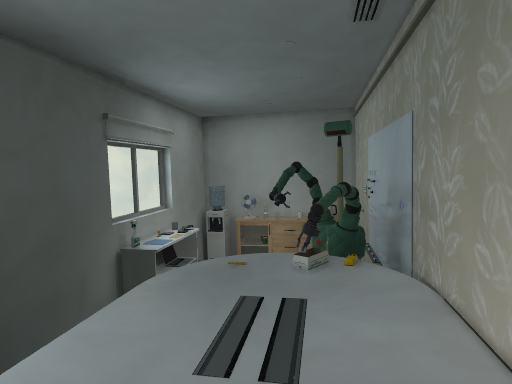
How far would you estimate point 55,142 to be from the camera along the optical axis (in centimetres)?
246.8

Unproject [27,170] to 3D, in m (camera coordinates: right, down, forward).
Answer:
(-1.563, -0.147, 2.229)

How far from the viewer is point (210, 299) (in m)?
1.511

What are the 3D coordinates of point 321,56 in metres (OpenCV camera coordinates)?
(0.537, -1.112, 2.673)

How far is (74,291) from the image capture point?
2.634 metres

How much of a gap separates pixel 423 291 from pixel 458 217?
0.437 meters

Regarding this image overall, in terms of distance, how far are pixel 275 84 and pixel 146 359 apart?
306.0 cm

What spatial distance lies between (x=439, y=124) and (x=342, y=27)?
1036mm

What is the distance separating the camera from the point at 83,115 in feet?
9.070

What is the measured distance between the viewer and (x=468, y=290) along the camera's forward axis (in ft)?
3.982

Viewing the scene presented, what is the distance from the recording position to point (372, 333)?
1.163 metres

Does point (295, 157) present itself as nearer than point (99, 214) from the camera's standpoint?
No

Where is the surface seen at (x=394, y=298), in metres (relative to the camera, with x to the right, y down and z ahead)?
(0.621, 0.477, 1.461)

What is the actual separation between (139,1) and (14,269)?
1.835 metres

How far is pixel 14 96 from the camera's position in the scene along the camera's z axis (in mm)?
2142

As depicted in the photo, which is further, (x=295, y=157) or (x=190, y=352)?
(x=295, y=157)

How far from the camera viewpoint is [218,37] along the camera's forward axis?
87.67 inches

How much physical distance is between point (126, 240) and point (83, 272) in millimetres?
645

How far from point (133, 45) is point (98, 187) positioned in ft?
4.256

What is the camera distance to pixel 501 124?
975 millimetres

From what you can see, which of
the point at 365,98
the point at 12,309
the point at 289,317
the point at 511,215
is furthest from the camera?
the point at 365,98

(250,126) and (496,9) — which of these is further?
(250,126)

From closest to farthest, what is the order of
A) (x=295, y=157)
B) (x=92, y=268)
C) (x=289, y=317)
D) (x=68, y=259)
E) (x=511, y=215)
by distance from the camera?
(x=511, y=215), (x=289, y=317), (x=68, y=259), (x=92, y=268), (x=295, y=157)
